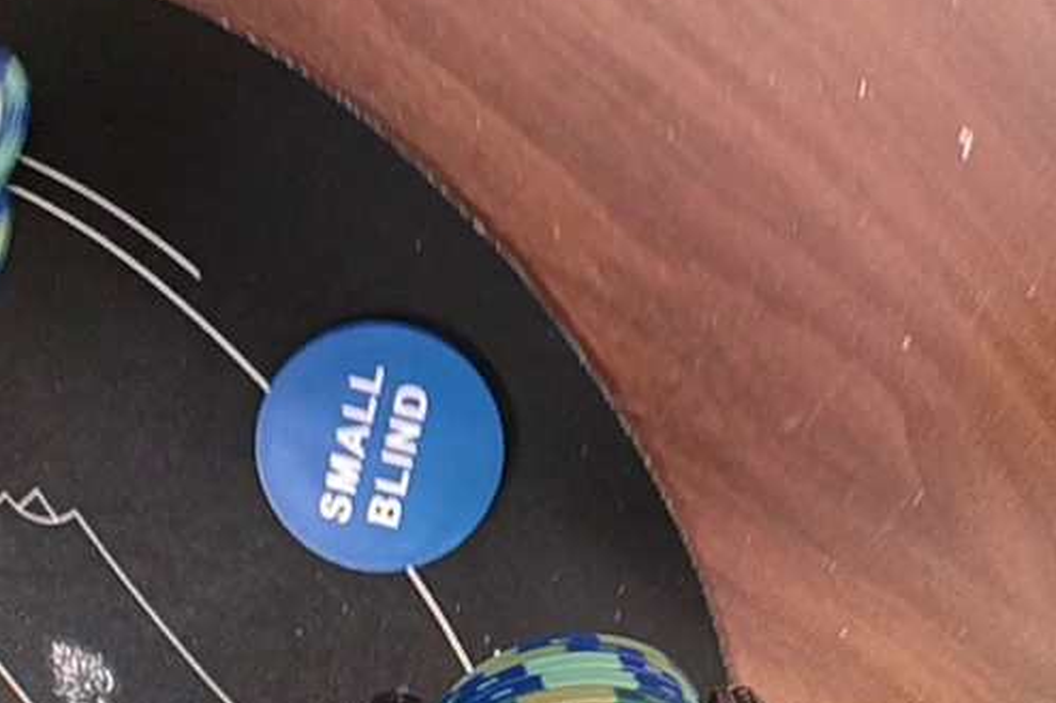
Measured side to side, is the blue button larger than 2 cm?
yes
